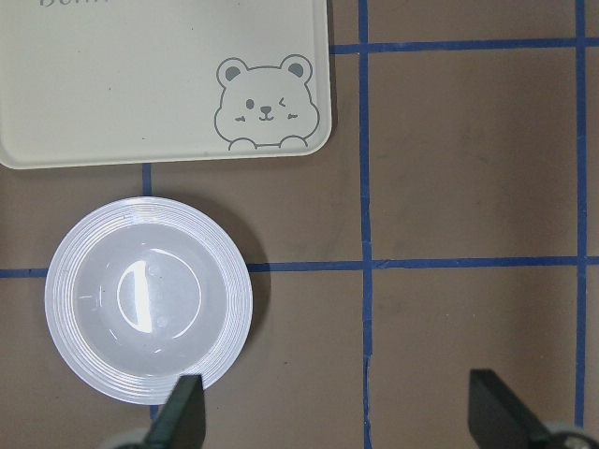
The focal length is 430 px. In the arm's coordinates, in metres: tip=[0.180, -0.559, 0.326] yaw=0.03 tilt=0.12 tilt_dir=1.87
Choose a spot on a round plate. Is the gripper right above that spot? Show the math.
Round plate: pixel (148, 287)
Spot straight below the gripper: (323, 282)
Gap right in the picture ≈ -0.193 m
Gap up in the picture ≈ -0.003 m
Picture right, in the arm's axes = (cos(yaw), sin(yaw)) = (cos(0.03), sin(0.03)) = (1.000, 0.030)
Picture up, in the arm's axes = (-sin(yaw), cos(yaw)) = (-0.030, 1.000)
Move = gap right × picture right + gap up × picture up = -0.193 × (1.000, 0.030) + (-0.003) × (-0.030, 1.000) = (-0.193, -0.009) m
Target = tip + move = (0.180, -0.559) + (-0.193, -0.009) = (-0.013, -0.568) m
Length of the move = √((-0.193)² + (-0.009)²) = 0.193 m
Lined up (within 0.02 m)? 0.193 ≥ 0.02, so no
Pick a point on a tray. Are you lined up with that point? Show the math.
Tray: pixel (110, 81)
Spot straight below the gripper: (323, 282)
Gap right in the picture ≈ -0.229 m
Gap up in the picture ≈ 0.224 m
Picture right, in the arm's axes = (cos(yaw), sin(yaw)) = (cos(0.03), sin(0.03)) = (1.000, 0.030)
Picture up, in the arm's axes = (-sin(yaw), cos(yaw)) = (-0.030, 1.000)
Move = gap right × picture right + gap up × picture up = -0.229 × (1.000, 0.030) + 0.224 × (-0.030, 1.000) = (-0.236, 0.217) m
Target = tip + move = (0.180, -0.559) + (-0.236, 0.217) = (-0.056, -0.342) m
Length of the move = √((-0.236)² + 0.217²) = 0.321 m
Lined up (within 0.02 m)? 0.321 ≥ 0.02, so no
